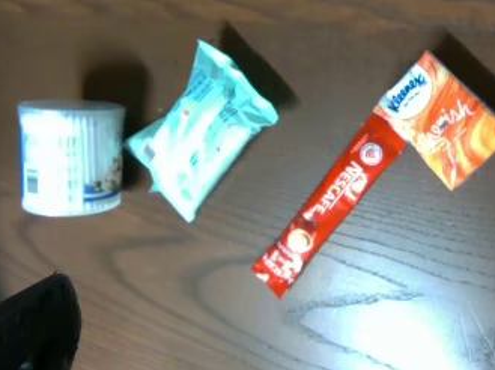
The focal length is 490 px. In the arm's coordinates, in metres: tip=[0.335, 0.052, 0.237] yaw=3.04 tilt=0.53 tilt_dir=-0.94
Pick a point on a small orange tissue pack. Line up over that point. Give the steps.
Small orange tissue pack: at (437, 115)
Spot straight below the gripper: (450, 179)
Error right in the picture: about -0.008 m
Error up in the picture: about 0.038 m
Picture right, in the arm's axes = (cos(yaw), sin(yaw)) = (cos(3.04), sin(3.04)) = (-0.995, 0.101)
Picture up, in the arm's axes = (-sin(yaw), cos(yaw)) = (-0.101, -0.995)
Move = error right * picture right + error up * picture up = -0.008 * (-0.995, 0.101) + 0.038 * (-0.101, -0.995) = (0.004, -0.039) m
Target = tip + move = (0.335, 0.052) + (0.004, -0.039) = (0.339, 0.013) m
Distance to move = sqrt(0.004^2 + (-0.039)^2) = 0.039 m
Lined up before moving (within 0.02 m)? 0.039 >= 0.02, so no
